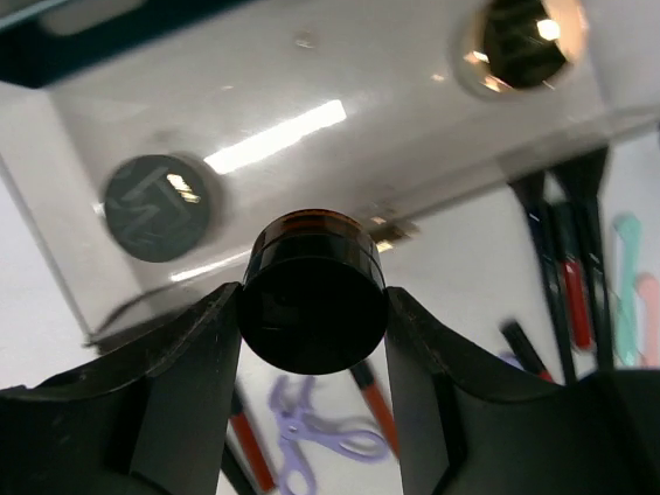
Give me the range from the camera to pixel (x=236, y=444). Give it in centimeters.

31.5

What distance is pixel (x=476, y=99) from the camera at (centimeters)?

27.8

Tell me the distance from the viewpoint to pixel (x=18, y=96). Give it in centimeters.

27.6

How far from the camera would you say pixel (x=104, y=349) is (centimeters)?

30.8

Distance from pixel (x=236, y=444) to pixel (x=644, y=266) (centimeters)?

30.0

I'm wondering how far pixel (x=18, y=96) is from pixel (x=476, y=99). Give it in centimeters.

28.1

